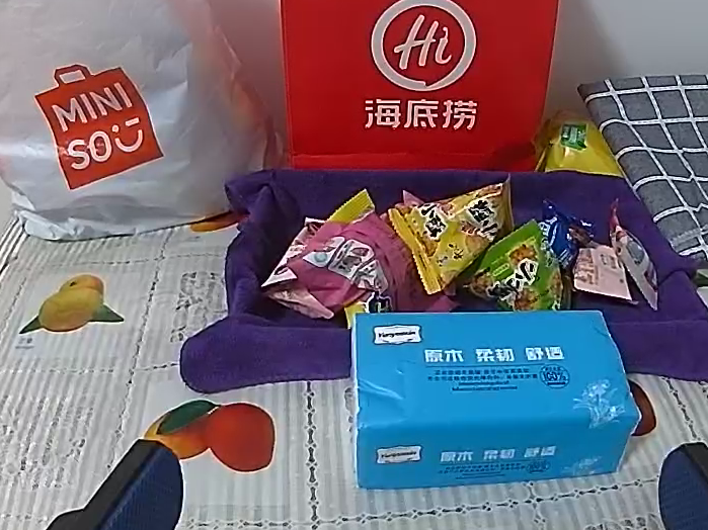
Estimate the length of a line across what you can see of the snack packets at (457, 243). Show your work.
Actual size ≈ 5.1 cm
Endpoints: (447, 199), (464, 272)
Apparent size = √((464 - 447)² + (272 - 199)²) = 75 px
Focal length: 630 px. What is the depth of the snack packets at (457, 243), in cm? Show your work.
Depth = focal length · actual size / apparent size = 630 · 5.1 / 75 = 42.8 cm
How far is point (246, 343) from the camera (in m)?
0.374
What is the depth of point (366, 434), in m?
0.306
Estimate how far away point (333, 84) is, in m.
0.492
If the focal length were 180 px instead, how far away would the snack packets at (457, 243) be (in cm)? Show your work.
Depth = focal length · actual size / apparent size = 180 · 5.1 / 75 = 12.2 cm
